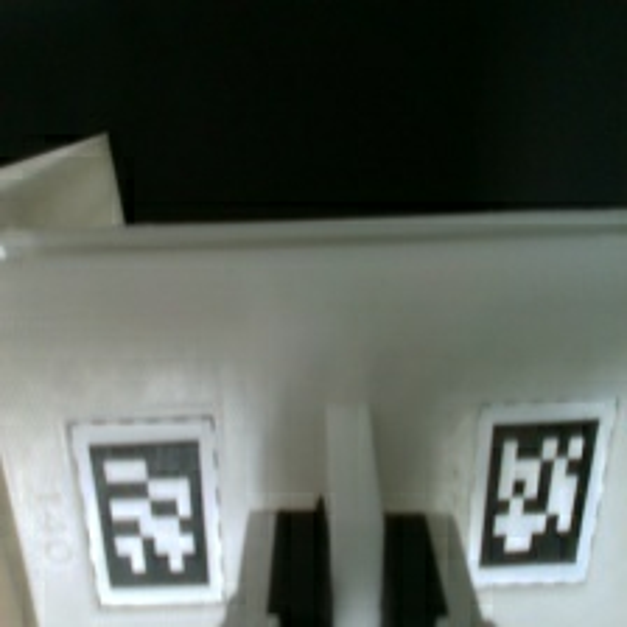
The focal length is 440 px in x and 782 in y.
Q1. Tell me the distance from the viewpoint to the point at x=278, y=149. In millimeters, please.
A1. 131

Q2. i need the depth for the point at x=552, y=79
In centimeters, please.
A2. 12.7

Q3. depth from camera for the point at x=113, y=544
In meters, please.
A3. 0.084

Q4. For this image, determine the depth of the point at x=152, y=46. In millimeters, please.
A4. 125

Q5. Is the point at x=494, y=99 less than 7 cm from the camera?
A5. no

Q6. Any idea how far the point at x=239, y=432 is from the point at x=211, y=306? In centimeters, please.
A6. 1.4

